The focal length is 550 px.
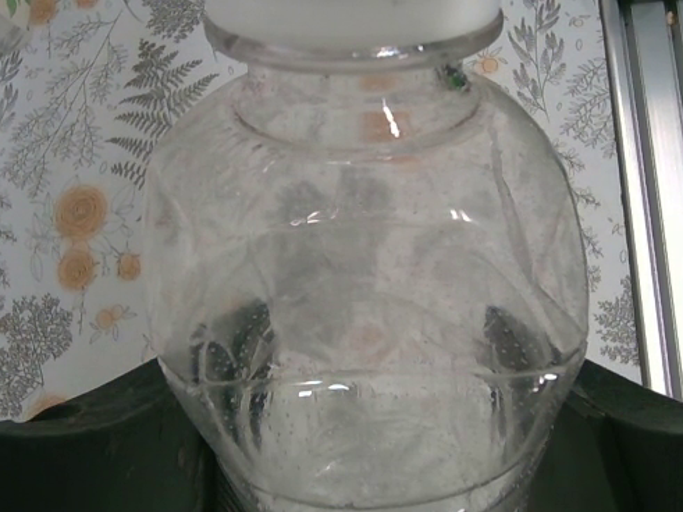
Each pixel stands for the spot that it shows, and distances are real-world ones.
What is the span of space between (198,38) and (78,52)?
9.6cm

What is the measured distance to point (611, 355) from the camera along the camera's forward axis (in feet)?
1.057

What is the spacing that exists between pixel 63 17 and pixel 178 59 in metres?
0.107

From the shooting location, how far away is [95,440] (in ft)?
0.211

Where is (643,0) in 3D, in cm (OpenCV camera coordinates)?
(20.6, -17.4, 35.3)

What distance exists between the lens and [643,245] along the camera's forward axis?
329mm

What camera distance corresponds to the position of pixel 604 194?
1.110ft

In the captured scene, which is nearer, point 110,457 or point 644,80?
point 110,457

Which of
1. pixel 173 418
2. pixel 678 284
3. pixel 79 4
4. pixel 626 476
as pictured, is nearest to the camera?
pixel 626 476

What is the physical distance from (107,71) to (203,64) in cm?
7.6

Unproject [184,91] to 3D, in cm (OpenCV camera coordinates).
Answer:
(-11.4, -12.1, 40.1)

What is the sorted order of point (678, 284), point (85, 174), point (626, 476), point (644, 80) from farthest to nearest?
point (85, 174)
point (644, 80)
point (678, 284)
point (626, 476)

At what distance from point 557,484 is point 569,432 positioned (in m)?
0.014

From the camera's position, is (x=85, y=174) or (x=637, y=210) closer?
(x=637, y=210)

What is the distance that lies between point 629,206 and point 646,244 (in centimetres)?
2.6

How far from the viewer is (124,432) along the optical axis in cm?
7.1

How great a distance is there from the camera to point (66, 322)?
386mm

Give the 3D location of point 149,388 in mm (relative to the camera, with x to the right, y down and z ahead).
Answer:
(-31, 21, 89)

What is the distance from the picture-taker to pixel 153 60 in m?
0.410

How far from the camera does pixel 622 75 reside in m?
0.349

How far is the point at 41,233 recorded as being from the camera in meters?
0.401

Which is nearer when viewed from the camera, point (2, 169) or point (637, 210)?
point (637, 210)

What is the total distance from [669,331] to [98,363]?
36.9 centimetres
